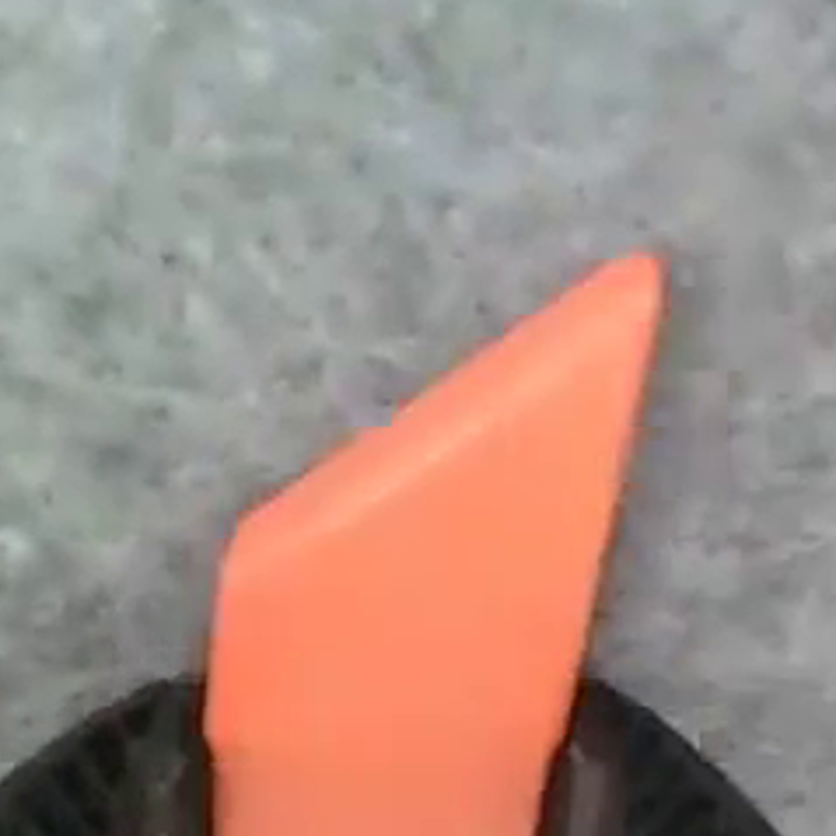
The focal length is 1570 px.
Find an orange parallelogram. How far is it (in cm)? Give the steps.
Location: (411, 641)
Edges: (214, 621), (572, 704)
Span in the image = √((572 − 214)² + (704 − 621)²) = 367 px
Real span ≈ 2.6 cm
Depth = focal length × real span / span in the image = 1570 × 2.6 / 367 = 11.1 cm
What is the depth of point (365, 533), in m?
0.103
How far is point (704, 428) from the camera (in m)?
0.108
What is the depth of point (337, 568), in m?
0.104
